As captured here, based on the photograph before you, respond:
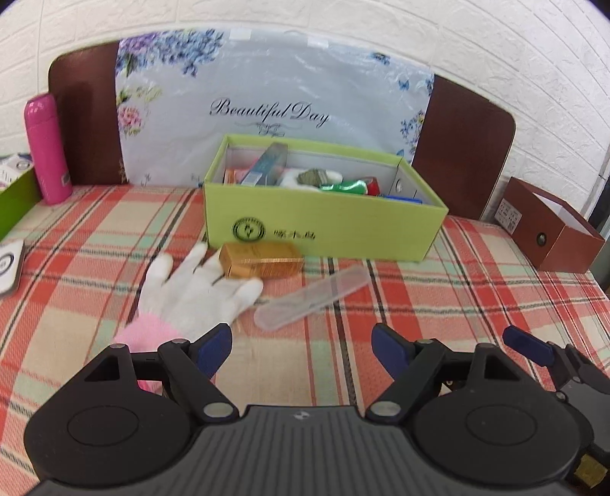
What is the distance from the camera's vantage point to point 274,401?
0.668ft

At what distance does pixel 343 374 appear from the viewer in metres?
0.230

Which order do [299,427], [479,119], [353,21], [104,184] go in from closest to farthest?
[299,427], [353,21], [479,119], [104,184]

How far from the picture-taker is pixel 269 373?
22.2cm

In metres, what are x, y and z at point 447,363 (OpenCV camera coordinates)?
(0.051, 0.037, 0.084)

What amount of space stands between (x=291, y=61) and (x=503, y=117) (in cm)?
38.6

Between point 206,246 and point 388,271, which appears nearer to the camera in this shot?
point 206,246

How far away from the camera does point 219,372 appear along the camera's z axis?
0.705 ft

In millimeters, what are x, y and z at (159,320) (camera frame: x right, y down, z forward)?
(-123, 54, 221)

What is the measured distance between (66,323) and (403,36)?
0.571 metres

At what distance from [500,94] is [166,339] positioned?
2.060ft

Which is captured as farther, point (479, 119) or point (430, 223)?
point (479, 119)

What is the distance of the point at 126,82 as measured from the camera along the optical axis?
0.988ft

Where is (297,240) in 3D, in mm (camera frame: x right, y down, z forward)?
(-4, -20, 319)

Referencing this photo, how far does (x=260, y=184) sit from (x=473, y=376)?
27.5 cm

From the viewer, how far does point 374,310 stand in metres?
0.291

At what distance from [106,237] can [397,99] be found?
1.489 ft

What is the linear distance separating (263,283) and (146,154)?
1.000ft

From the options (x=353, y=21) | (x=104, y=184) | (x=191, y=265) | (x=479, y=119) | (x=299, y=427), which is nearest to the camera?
(x=299, y=427)

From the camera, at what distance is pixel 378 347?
130mm

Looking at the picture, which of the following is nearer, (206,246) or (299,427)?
(299,427)

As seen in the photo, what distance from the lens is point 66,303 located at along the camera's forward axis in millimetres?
221

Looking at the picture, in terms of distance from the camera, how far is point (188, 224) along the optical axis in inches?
13.59
